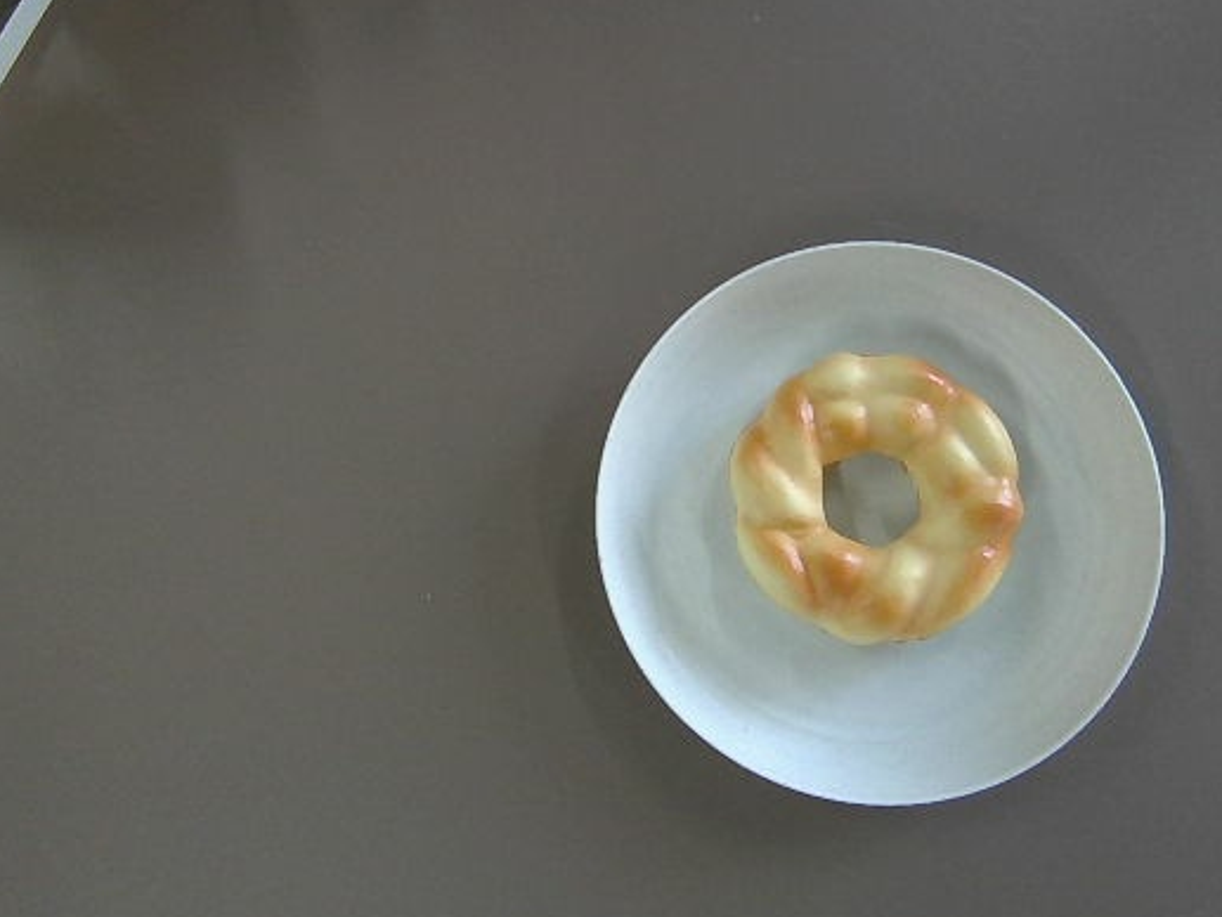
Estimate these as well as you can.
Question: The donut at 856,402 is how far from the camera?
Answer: It's about 401 millimetres away.

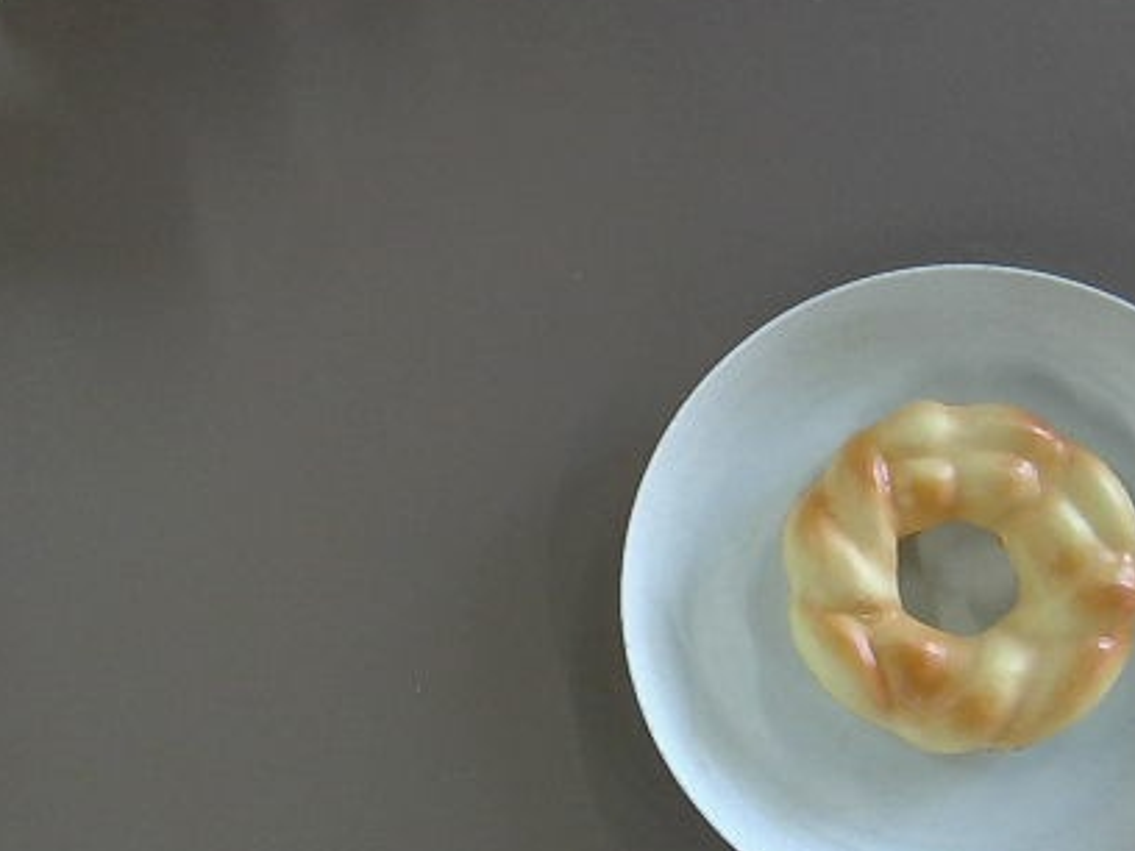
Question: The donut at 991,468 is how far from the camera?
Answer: It's about 385 millimetres away.

